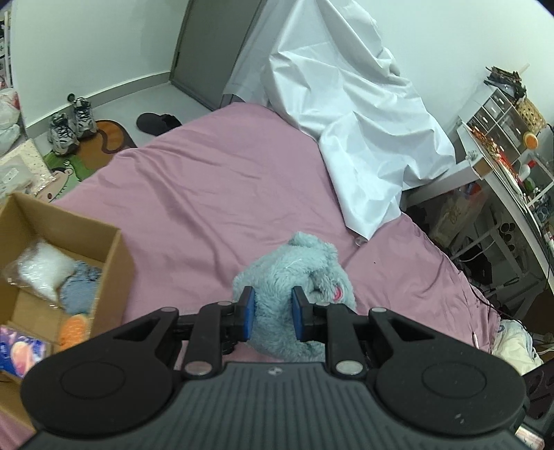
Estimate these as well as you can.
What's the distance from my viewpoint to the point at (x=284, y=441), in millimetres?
37 millimetres.

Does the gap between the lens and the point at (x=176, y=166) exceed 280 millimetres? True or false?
True.

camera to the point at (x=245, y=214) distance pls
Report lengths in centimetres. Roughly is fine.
36 centimetres.

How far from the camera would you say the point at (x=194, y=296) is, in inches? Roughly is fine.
11 inches.

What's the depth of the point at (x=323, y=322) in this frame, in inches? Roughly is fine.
4 inches.

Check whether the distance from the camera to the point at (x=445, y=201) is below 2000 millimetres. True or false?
True.

